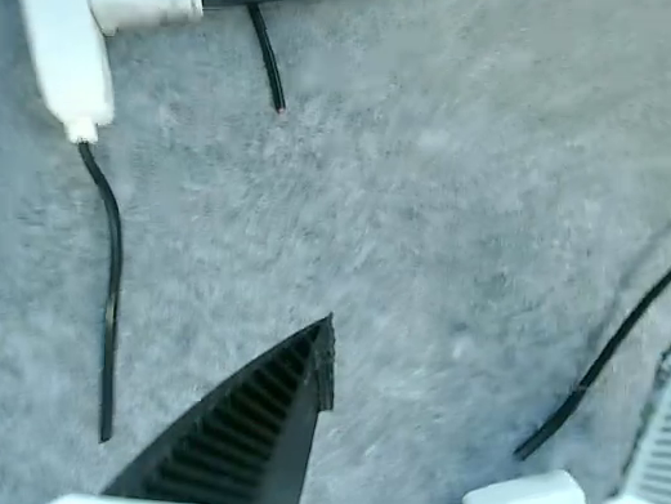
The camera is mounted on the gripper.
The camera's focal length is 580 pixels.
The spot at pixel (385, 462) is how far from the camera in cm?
24.8 cm
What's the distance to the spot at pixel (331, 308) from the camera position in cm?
25.3 cm
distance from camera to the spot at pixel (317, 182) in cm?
25.4 cm
